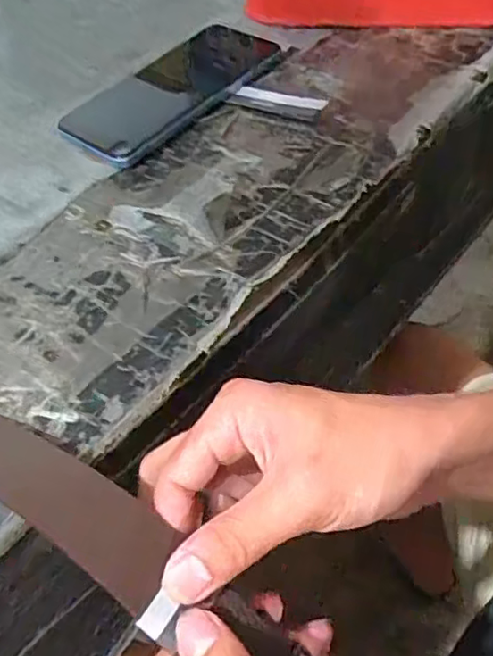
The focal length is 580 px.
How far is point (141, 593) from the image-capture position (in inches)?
8.84

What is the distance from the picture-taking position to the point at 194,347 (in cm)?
29.4

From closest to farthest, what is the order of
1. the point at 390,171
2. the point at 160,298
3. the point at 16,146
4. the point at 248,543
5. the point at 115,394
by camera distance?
the point at 248,543, the point at 115,394, the point at 160,298, the point at 390,171, the point at 16,146

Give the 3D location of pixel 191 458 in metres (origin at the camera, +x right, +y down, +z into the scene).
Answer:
(-0.023, 0.055, 0.243)

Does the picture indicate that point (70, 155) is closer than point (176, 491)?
No

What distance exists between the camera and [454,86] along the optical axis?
0.400m

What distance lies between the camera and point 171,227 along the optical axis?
346 millimetres

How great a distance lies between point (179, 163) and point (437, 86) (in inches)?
7.26

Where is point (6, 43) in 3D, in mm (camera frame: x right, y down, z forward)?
(-194, -230, 487)

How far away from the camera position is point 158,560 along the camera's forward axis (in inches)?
9.16

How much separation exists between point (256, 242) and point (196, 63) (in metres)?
0.187

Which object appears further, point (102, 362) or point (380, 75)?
point (380, 75)

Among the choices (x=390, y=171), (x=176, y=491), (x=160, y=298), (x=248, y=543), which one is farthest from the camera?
(x=390, y=171)

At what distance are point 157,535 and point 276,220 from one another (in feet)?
0.622

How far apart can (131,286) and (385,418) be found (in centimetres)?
15.8

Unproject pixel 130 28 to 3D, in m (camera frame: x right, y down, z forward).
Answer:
(-0.096, -0.248, 0.496)

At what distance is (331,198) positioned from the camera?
0.348 m

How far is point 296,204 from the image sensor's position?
0.347 m

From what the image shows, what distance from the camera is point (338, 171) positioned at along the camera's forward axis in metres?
0.359

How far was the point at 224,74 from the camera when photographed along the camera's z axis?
1.420 feet

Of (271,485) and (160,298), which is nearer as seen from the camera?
(271,485)

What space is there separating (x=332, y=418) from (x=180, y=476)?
0.068 m

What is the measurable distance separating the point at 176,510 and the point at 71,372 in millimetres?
93
